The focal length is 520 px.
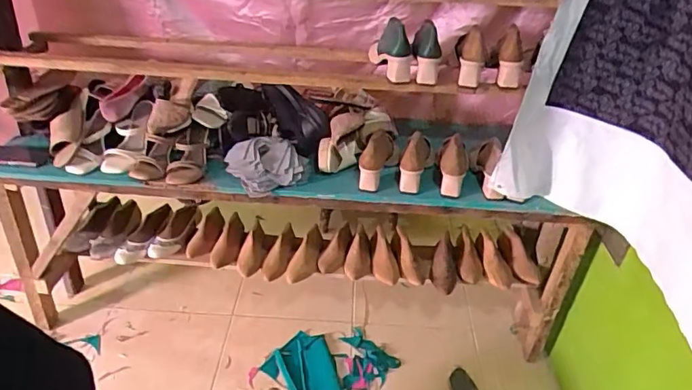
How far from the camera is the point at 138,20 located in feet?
4.718

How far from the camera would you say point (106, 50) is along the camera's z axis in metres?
1.442

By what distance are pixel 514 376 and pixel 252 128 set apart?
1090 millimetres

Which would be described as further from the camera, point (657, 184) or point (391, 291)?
point (391, 291)

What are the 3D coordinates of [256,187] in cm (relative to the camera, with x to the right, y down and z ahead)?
(-21.8, -1.7, 125.9)

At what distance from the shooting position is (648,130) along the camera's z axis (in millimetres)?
1167

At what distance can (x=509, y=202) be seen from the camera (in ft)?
4.157

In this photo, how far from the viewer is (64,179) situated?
1322mm

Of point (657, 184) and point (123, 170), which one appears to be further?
point (123, 170)

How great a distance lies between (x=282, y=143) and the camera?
132.0cm

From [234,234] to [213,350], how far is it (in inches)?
14.70

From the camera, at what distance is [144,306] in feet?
5.919

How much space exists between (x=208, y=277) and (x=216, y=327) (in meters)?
0.201

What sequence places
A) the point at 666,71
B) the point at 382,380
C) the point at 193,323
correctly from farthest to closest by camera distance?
the point at 193,323 > the point at 382,380 > the point at 666,71

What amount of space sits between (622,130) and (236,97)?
3.158 ft

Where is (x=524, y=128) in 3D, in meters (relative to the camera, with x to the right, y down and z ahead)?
(0.436, -0.163, 1.256)

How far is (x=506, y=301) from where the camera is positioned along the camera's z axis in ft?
5.962

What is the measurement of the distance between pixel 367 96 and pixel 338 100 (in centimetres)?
9.5

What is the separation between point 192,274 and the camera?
6.138ft

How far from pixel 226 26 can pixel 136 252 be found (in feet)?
2.468

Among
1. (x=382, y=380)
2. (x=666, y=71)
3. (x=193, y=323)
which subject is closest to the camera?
(x=666, y=71)

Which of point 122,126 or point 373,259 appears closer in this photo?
point 122,126

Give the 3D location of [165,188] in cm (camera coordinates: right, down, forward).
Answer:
(-45.2, -1.6, 128.8)
